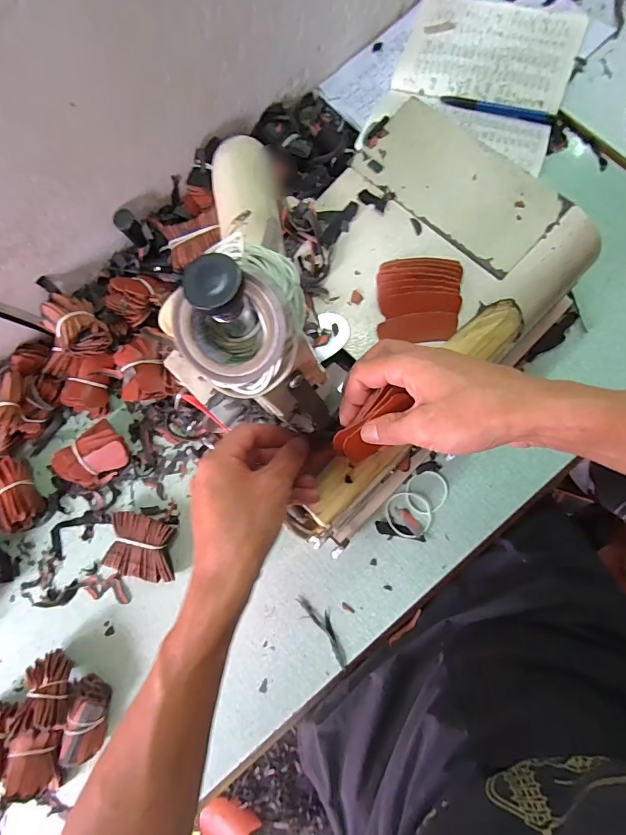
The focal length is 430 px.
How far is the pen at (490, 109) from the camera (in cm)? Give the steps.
Edge pixels: (440, 99), (555, 120)
Actual span parallel to the image plane ≈ 14.4 cm
Span in pixels = √((555 − 440)² + (120 − 99)²) = 117 px
Distance = focal length × actual span ÷ span in pixels = 430 × 14.4 ÷ 117 = 52.9 cm
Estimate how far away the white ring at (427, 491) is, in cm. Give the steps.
Edge pixels: (406, 490), (449, 490)
Actual span parallel to the image plane ≈ 4.9 cm
Span in pixels = 449 − 406 = 43 px
Distance = focal length × actual span ÷ span in pixels = 430 × 4.9 ÷ 43 = 49.0 cm
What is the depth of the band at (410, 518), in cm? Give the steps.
Edge pixels: (384, 510), (436, 510)
Actual span parallel to the image plane ≈ 5.9 cm
Span in pixels = 436 − 384 = 52 px
Distance = focal length × actual span ÷ span in pixels = 430 × 5.9 ÷ 52 = 48.8 cm
